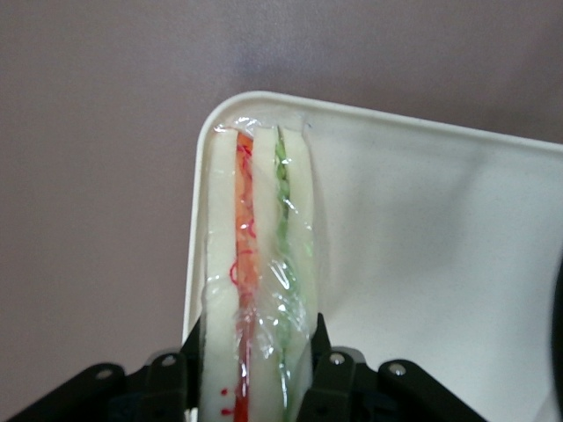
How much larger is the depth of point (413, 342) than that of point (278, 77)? 38 mm.
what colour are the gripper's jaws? the gripper's jaws are black.
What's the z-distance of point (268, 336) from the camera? 121 mm.
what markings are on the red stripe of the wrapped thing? thin red squiggly lines
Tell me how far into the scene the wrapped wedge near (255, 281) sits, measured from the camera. 128 mm.
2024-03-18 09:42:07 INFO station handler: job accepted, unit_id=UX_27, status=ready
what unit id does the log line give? the unit id in the log line is UX_27.
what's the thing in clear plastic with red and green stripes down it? it looks like a wrapped sandwich, maybe a toy one.
